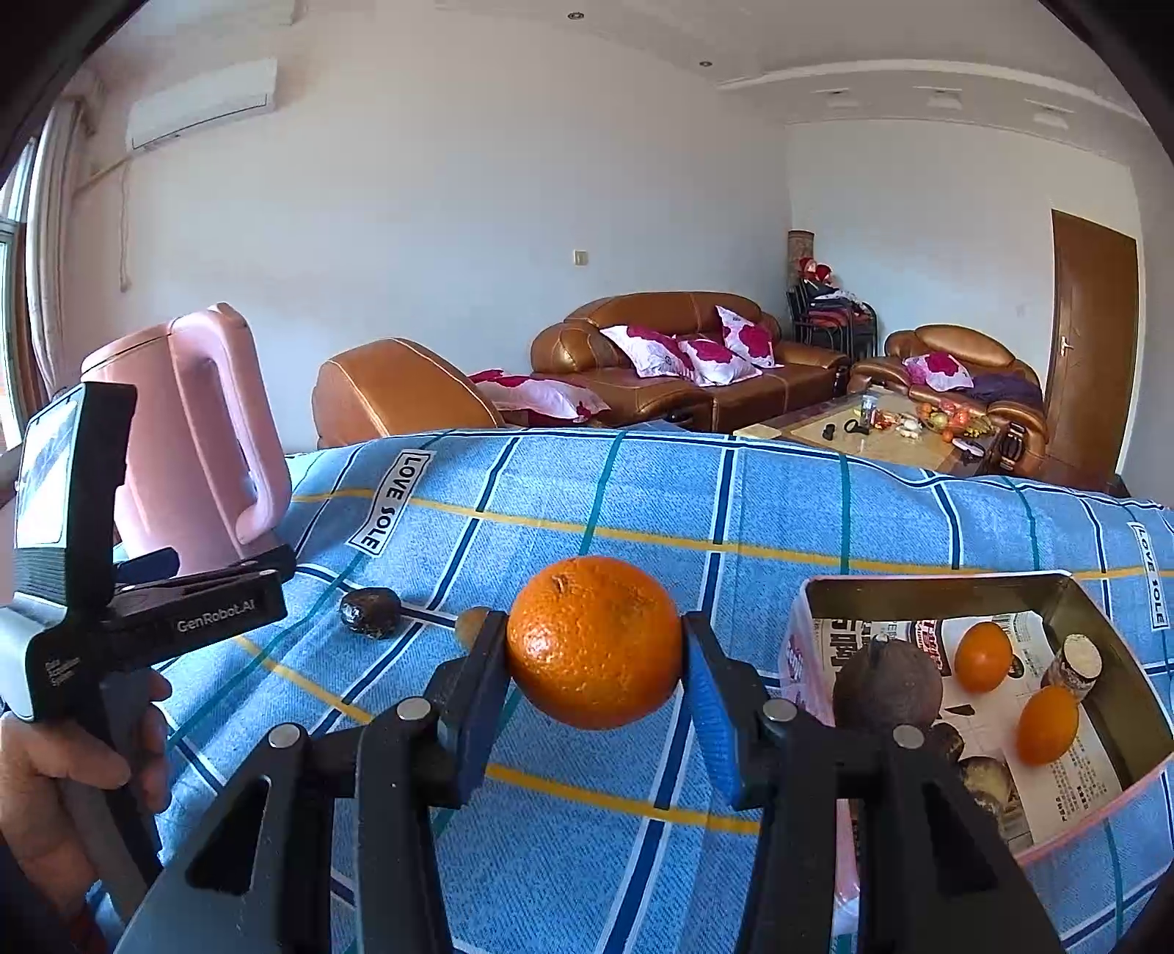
width of the large orange at (593,634) in scene ... 4 cm
closer: the dark wrinkled fruit at (368,610) or the large orange at (593,634) ... the large orange
